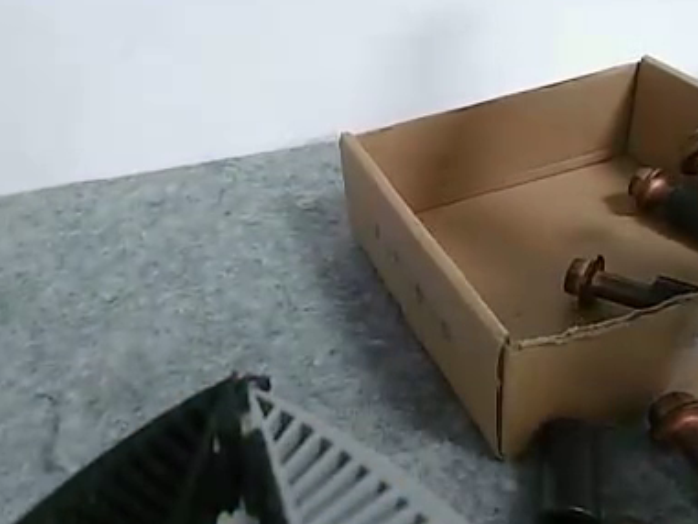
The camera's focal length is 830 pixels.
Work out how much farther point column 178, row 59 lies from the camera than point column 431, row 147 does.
2.6in
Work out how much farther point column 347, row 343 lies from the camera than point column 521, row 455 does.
2.2in
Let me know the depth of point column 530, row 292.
13.2in
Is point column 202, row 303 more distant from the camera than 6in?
yep
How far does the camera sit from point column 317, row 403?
11.7in
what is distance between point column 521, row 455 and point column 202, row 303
6.1in
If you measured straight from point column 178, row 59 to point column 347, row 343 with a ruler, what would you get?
8.0in
